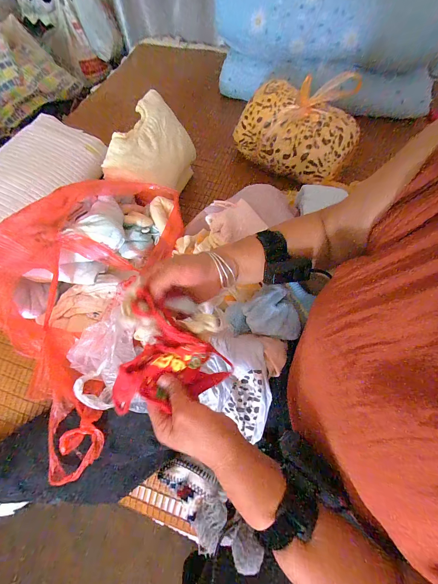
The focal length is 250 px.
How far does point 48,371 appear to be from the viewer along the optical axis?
45.0 centimetres

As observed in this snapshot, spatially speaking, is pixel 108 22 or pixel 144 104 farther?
pixel 108 22

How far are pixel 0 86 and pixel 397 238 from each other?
1.55m

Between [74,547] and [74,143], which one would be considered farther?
[74,547]

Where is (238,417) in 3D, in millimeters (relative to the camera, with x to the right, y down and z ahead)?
(29, 192, 382)

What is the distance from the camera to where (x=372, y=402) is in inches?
7.99

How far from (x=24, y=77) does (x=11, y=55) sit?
0.07m

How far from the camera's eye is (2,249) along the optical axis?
44.0 cm

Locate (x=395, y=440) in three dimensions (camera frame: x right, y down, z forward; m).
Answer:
(0.132, 0.111, 0.186)

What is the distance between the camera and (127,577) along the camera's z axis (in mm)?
946

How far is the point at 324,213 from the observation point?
0.38 m

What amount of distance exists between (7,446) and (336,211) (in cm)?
78.4

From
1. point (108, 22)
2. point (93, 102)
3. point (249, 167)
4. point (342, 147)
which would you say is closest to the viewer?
point (342, 147)

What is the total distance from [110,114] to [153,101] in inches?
37.70

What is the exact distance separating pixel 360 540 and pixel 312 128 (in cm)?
82.8

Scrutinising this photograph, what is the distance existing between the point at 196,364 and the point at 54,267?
361mm

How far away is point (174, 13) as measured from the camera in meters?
1.35

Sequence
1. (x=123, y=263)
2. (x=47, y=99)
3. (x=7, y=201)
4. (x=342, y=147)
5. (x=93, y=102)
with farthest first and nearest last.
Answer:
1. (x=93, y=102)
2. (x=47, y=99)
3. (x=342, y=147)
4. (x=7, y=201)
5. (x=123, y=263)

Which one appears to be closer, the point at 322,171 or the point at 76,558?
the point at 322,171

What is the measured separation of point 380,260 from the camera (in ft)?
0.78

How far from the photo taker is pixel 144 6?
54.38 inches

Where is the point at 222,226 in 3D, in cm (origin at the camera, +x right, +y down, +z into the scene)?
(0.5, -11.5, 44.4)

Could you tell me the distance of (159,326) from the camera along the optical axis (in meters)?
0.31
